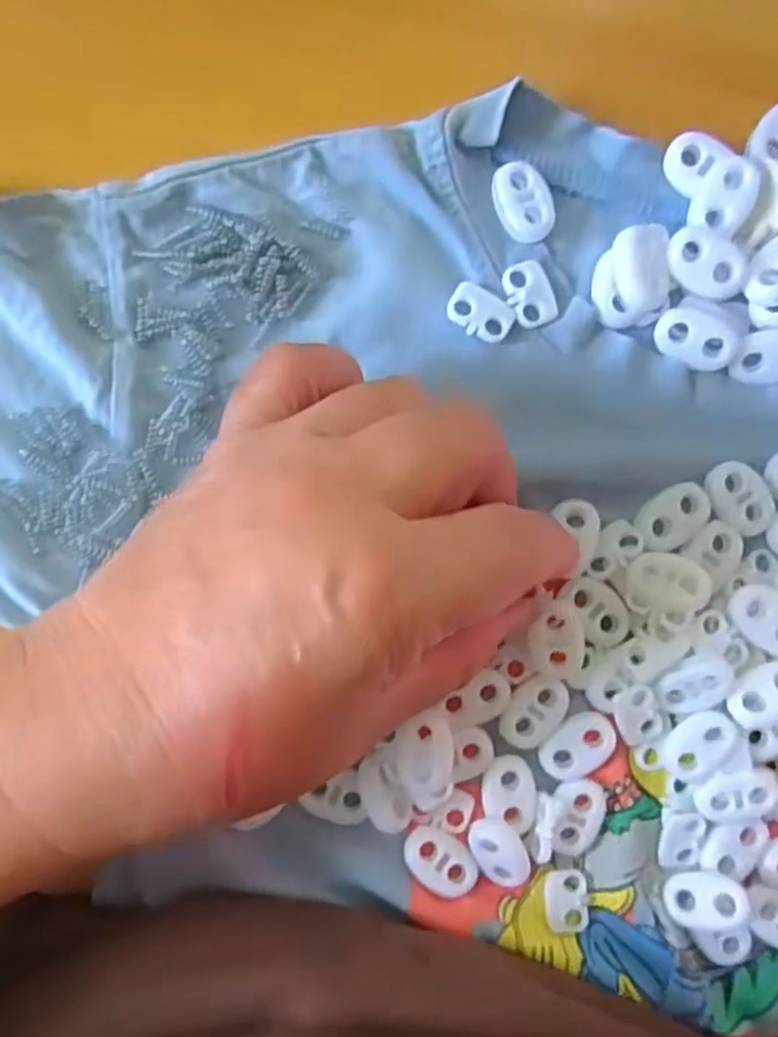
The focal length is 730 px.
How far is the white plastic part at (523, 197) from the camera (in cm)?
20.3
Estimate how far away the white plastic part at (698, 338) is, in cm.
20.2
